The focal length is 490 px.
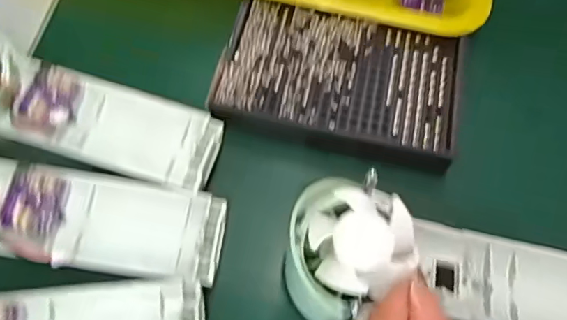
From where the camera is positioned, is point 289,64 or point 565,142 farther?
point 565,142

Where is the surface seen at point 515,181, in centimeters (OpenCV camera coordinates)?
(15.8, 1.4, 34.0)

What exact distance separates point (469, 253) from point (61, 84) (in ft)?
0.74

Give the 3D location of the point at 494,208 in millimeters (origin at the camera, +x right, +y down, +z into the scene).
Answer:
(144, 33, 339)

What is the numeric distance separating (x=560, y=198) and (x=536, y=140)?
0.04 meters

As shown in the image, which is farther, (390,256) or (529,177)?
(529,177)

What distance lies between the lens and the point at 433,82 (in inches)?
11.45

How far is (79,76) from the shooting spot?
0.866ft

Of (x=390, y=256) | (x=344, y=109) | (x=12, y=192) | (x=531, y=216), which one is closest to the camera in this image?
(x=390, y=256)

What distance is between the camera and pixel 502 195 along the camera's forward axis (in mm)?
341

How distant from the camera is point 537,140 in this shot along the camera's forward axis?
1.113 feet

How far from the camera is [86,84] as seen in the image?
0.867ft

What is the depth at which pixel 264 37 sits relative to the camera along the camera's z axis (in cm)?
29.7

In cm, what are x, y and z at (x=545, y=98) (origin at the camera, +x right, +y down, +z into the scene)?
(17.8, -4.2, 33.9)

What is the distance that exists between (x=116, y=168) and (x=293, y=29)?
13.3 centimetres

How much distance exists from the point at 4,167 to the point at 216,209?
0.351 feet

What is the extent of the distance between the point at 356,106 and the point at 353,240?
0.09 metres

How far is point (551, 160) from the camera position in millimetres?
335

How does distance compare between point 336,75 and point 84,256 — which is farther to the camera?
point 336,75

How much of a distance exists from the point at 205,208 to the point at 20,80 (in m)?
0.13

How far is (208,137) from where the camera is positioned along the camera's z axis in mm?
260

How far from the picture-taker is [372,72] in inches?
11.54

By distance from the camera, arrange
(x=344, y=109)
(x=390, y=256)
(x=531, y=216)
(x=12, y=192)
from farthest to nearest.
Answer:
1. (x=531, y=216)
2. (x=344, y=109)
3. (x=12, y=192)
4. (x=390, y=256)
